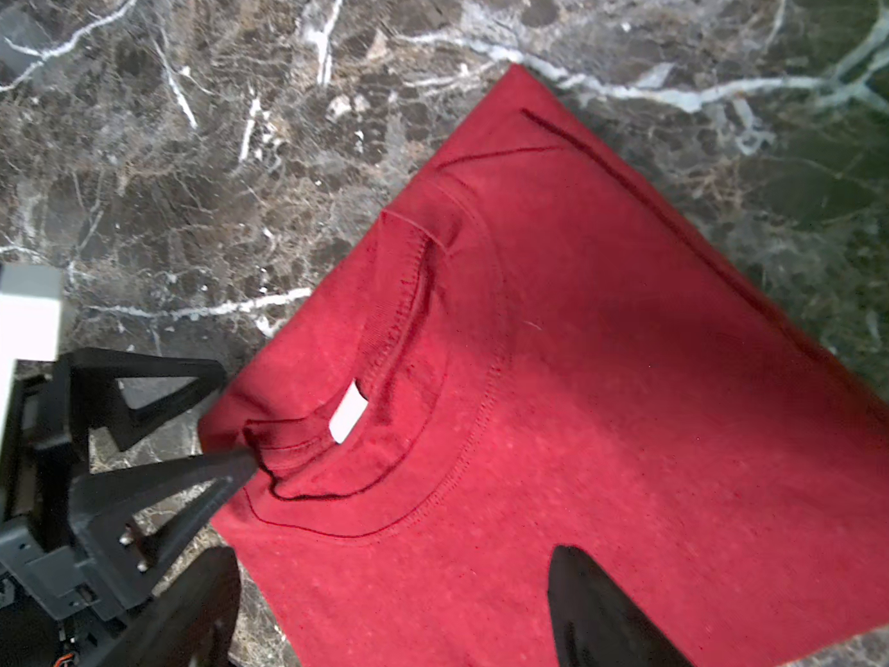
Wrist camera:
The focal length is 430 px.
How far must the end effector move forward until its tips are level with the red folded t-shirt @ (576, 355) in millimetres?
Answer: About 93 millimetres.
Is the red folded t-shirt @ (576, 355) sitting left or right of the fingertips?
Answer: Right.
